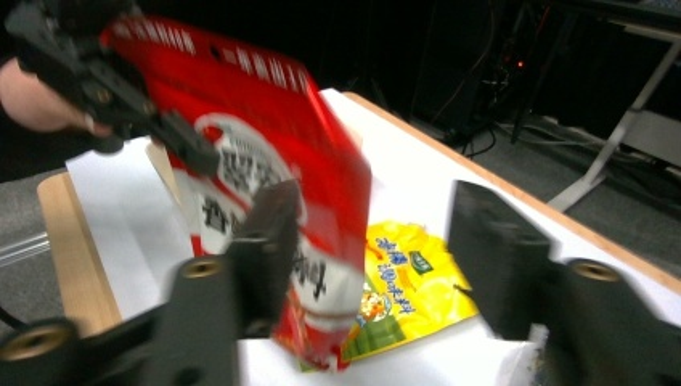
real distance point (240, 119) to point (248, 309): 12.4 centimeters.
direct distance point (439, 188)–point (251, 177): 37.5 centimeters.
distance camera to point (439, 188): 51.3 centimeters.
